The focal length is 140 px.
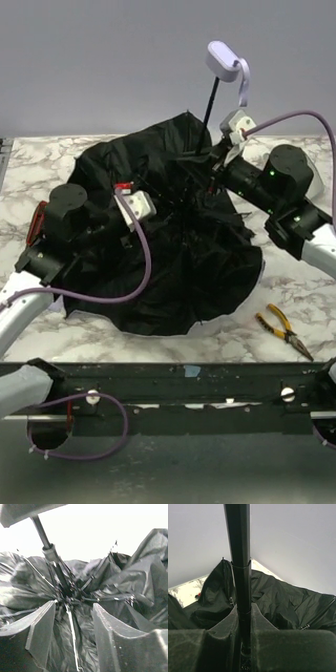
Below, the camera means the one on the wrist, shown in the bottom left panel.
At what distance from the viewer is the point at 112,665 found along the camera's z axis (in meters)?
0.070

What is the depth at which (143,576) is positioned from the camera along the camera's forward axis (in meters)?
0.210

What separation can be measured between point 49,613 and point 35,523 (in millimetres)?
102

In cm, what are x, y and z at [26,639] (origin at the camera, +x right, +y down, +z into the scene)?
(-3.0, 2.6, 6.8)

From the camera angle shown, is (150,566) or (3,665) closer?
(3,665)

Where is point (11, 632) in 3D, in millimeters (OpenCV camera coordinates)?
(-35, 21, 64)

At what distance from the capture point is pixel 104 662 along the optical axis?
0.085m

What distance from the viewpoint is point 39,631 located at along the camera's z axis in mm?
90

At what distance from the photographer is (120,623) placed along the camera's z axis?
0.089 meters

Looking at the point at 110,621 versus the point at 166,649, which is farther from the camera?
the point at 110,621

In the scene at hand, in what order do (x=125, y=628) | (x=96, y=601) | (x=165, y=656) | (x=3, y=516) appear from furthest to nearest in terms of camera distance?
(x=96, y=601)
(x=3, y=516)
(x=125, y=628)
(x=165, y=656)

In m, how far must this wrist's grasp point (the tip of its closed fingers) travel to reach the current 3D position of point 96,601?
0.117

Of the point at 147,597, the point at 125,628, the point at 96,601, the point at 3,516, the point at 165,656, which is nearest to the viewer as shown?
the point at 165,656

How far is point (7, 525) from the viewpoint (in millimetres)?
125

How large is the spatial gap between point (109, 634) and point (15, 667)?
4.9 centimetres

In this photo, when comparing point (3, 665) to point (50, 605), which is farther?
point (50, 605)

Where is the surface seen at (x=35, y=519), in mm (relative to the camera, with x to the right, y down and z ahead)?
(-53, -74, 145)

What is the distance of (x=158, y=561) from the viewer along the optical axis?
217 millimetres

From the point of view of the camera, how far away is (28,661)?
0.235 feet

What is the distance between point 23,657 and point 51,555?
141mm

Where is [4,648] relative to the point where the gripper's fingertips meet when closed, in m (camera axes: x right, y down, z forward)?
(-0.018, 0.002, -0.099)

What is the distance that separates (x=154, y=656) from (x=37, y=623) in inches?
2.76

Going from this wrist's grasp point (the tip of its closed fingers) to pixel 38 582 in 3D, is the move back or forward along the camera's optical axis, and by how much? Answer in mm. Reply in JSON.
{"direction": "forward", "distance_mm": 141}

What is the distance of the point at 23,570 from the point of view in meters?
0.280

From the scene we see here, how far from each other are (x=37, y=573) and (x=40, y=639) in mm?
217

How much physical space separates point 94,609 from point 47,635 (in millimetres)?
49

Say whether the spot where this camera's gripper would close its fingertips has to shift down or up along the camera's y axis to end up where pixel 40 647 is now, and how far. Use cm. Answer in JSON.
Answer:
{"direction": "down", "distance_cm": 2.1}
